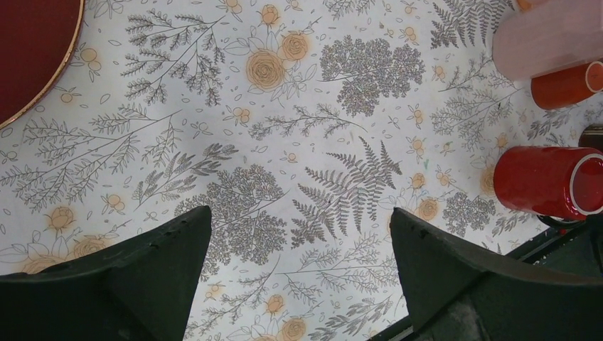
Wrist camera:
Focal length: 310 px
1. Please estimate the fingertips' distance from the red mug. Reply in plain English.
From the end effector fingertips to the red mug it is 34.0 centimetres.
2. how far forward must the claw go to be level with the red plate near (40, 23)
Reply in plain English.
The red plate lies ahead of the gripper tips, along the gripper axis, by 17.7 centimetres.
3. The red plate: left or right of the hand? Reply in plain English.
Relative to the end effector, the red plate falls on the left.
